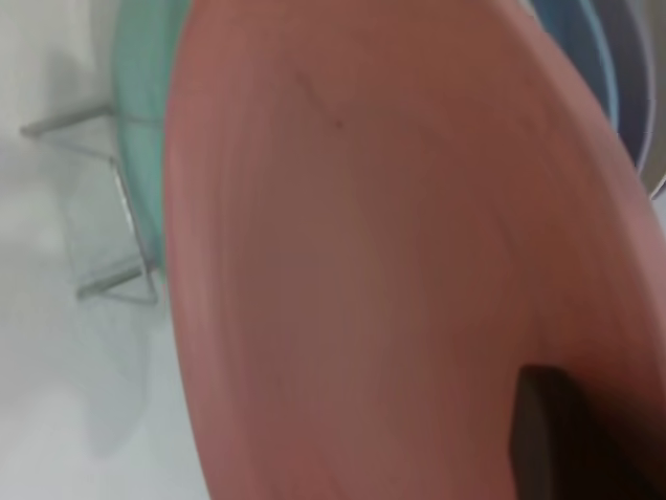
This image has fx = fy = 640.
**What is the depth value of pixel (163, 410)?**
roughly 37.1 cm

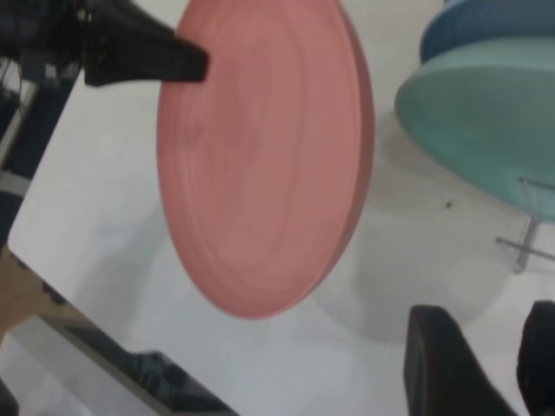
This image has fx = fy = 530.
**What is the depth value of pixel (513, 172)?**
roughly 31.5 cm

